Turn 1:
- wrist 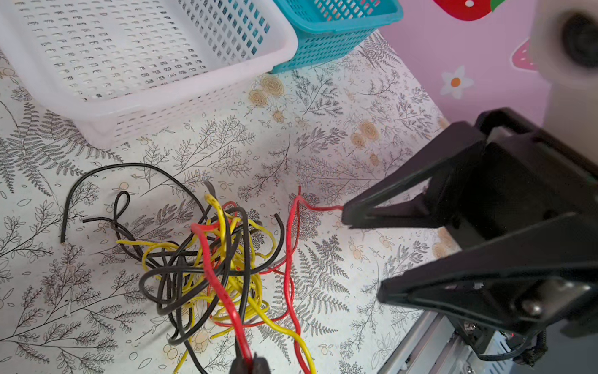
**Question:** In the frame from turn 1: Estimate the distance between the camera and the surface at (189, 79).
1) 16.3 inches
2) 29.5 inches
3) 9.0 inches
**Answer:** 3

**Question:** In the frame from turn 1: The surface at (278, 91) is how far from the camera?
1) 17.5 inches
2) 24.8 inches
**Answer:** 1

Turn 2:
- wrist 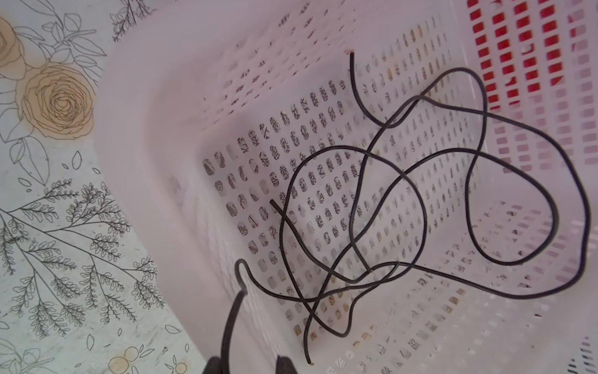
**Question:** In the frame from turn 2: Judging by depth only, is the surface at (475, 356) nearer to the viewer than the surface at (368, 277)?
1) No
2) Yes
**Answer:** 2

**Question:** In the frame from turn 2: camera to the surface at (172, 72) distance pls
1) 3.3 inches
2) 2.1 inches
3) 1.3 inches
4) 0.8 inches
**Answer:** 1

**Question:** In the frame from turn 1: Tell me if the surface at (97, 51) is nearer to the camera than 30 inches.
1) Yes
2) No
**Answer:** 1

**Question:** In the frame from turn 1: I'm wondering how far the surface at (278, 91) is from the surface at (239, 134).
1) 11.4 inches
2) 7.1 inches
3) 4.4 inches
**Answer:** 3

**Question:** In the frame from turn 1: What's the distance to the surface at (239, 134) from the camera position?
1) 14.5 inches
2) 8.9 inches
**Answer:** 1

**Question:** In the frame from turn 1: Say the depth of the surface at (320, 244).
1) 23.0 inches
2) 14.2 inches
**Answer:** 2

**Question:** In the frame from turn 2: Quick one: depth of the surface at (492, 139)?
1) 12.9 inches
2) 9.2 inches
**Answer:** 1

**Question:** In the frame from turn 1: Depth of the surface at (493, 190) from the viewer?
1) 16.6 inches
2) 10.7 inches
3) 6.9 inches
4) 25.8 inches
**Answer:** 3

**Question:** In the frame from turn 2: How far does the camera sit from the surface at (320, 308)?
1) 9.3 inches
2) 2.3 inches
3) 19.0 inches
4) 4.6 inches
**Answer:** 1

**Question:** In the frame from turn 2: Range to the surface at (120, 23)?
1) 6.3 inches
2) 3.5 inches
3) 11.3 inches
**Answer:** 1

